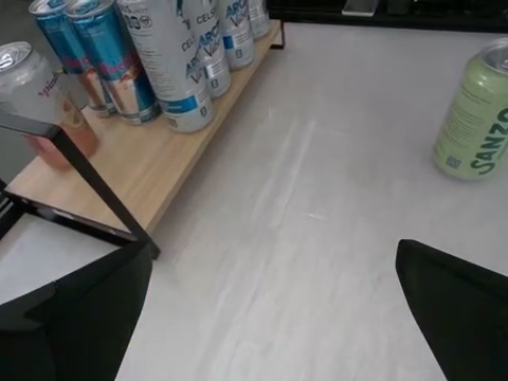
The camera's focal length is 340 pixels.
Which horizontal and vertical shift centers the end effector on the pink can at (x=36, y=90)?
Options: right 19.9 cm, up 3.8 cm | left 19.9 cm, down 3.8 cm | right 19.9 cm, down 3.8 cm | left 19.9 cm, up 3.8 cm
left 19.9 cm, up 3.8 cm
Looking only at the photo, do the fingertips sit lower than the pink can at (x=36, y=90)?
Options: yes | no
yes
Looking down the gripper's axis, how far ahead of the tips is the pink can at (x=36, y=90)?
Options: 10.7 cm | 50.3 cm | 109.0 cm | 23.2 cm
23.2 cm
